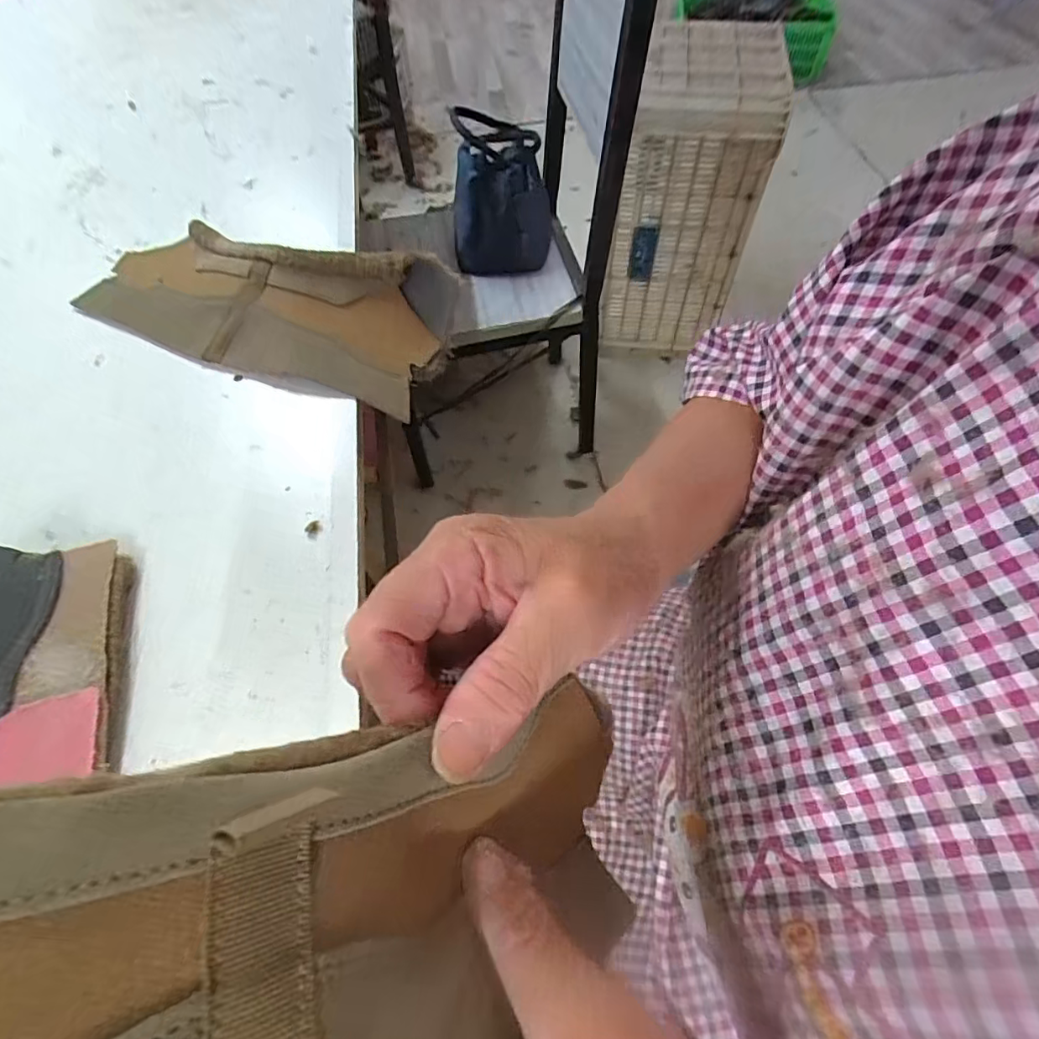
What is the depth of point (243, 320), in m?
0.459
